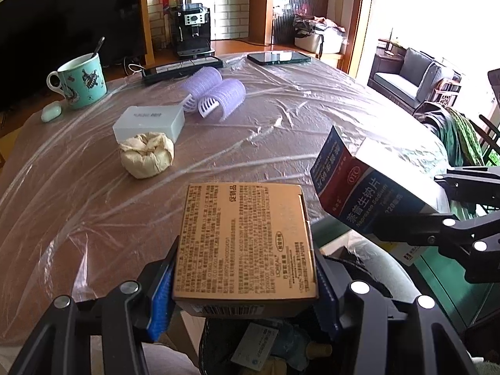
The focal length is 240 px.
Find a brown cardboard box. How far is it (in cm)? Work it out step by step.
Position in the image: (246, 260)
Endpoints: (178, 250), (312, 250)
Apparent size = 312 − 178 = 134 px
Real size ≈ 5.2 cm
Depth = focal length × real size / apparent size = 240 × 5.2 / 134 = 9.3 cm
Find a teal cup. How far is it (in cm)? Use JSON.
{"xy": [81, 80], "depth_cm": 29.8}
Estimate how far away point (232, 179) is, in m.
0.221
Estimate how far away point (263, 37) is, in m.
1.511
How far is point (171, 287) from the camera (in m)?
0.083
